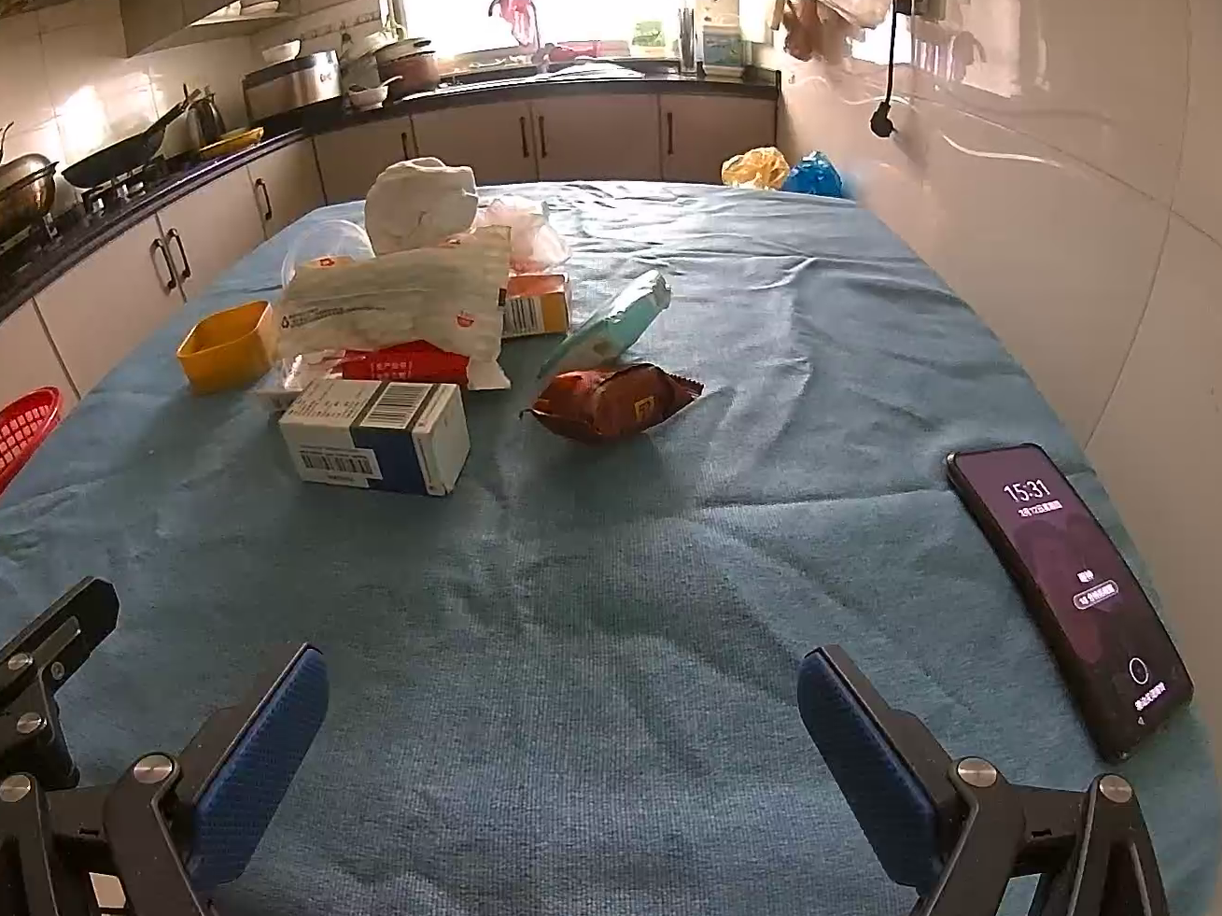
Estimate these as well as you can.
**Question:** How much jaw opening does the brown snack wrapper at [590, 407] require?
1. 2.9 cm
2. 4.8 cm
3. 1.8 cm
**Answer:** 1

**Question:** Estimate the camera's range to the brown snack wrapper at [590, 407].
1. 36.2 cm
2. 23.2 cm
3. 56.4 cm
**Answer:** 2

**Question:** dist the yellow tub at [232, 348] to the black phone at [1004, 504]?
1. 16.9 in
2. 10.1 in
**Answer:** 1

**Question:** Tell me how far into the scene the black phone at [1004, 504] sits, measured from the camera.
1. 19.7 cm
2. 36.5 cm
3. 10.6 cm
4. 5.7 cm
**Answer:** 1

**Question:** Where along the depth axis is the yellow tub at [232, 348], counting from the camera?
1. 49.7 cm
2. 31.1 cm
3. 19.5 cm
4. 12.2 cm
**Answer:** 2

